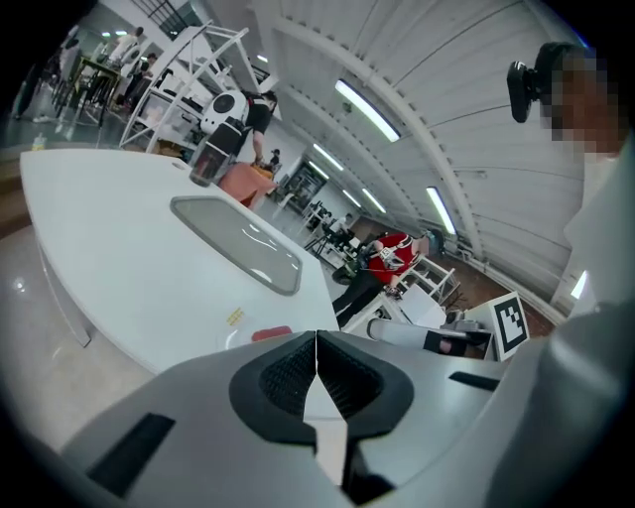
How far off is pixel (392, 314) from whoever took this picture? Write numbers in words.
one hundred six centimetres
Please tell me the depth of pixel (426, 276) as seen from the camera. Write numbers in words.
three hundred twenty-one centimetres
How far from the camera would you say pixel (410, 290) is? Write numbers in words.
one hundred nineteen centimetres
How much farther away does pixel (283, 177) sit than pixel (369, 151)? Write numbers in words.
one hundred seventy-four centimetres
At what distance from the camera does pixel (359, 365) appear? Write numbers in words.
seven centimetres
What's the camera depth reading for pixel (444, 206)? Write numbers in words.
two hundred eleven centimetres
